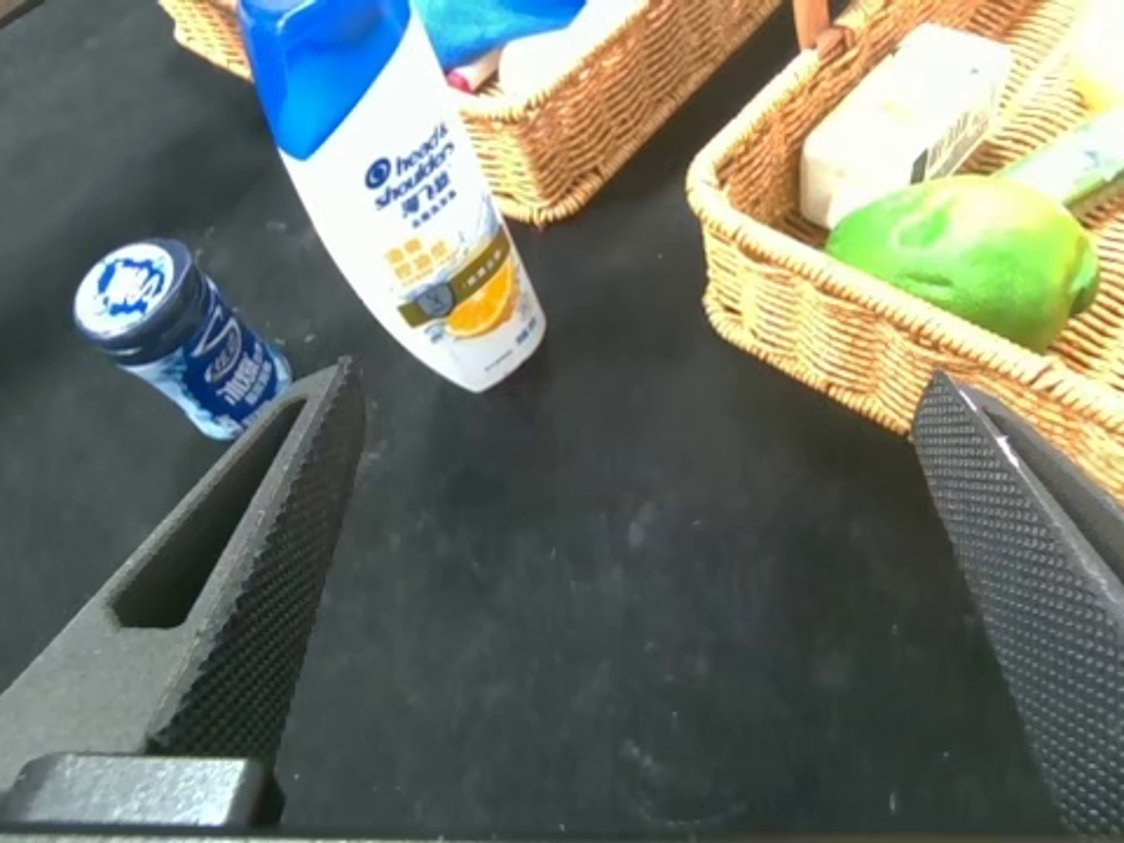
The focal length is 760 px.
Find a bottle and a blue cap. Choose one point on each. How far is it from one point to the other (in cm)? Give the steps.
Bottle: at (357, 97), depth ≈ 21.4 cm
Blue cap: at (319, 43), depth ≈ 20.2 cm
Gap in the image plane ≈ 1.1 cm
Depth gap = 21.4 − 20.2 = 1.2 cm
Total distance = √(gap in the image plane² + depth gap²) = √(1.1² + 1.2²) = 1.6 cm
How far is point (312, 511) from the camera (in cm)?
10.3
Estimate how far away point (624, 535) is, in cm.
27.6
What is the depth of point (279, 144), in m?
0.221
